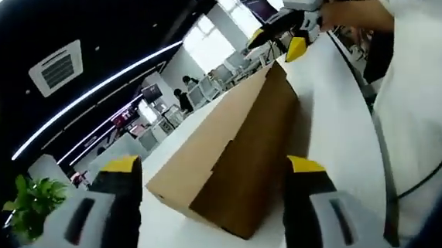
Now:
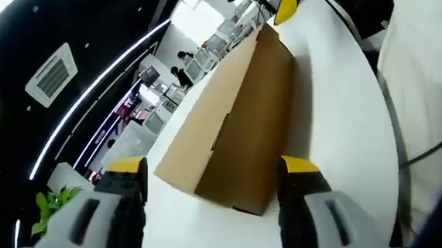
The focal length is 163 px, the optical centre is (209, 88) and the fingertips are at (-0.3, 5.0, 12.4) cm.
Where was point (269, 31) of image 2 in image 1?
[278, 70]
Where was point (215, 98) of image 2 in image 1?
[219, 125]
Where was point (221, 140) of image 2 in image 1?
[221, 164]
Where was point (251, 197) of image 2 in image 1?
[241, 219]
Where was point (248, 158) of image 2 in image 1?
[243, 183]
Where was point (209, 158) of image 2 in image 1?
[208, 177]
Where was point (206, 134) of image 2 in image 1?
[206, 157]
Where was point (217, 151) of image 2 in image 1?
[215, 172]
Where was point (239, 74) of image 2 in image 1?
[245, 106]
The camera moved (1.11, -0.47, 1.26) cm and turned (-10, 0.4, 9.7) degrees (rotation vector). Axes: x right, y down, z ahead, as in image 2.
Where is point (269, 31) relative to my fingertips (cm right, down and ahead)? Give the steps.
In image 1: (278, 70)
Lens distortion: small
With the camera's turn undone = (278, 70) rotated by (10, -0.4, -9.7) degrees = (273, 29)
Parallax in x = 273 - 269 = 4 px, too small to triangulate
Depth ≈ 27.9 cm
Right of the camera ≈ 11.3 cm
Down from the camera ≈ -10.9 cm
Offset = (right, down, depth) - fingertips = (11.3, -10.9, 27.9) - (-0.3, 5.0, 12.4) = (11.6, -15.9, 15.5) cm
Is that point where the fingertips would close? no
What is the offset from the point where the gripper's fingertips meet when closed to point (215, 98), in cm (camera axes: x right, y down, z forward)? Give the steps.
In image 1: (219, 125)
Lens distortion: small
With the camera's turn undone = (219, 125) rotated by (10, -0.4, -9.7) degrees = (221, 94)
Parallax in x = 221 - 215 = 6 px, too small to triangulate
Depth ≈ 23.1 cm
Right of the camera = (x - centre x) · depth / focal length = (215 - 209) · 23.1 / 163 = 0.9 cm
Down from the camera = (y - centre y) · depth / focal length = (98 - 88) · 23.1 / 163 = 1.4 cm
Offset = (right, down, depth) - fingertips = (0.9, 1.4, 23.1) - (-0.3, 5.0, 12.4) = (1.2, -3.6, 10.7) cm
Is that point where the fingertips would close? no
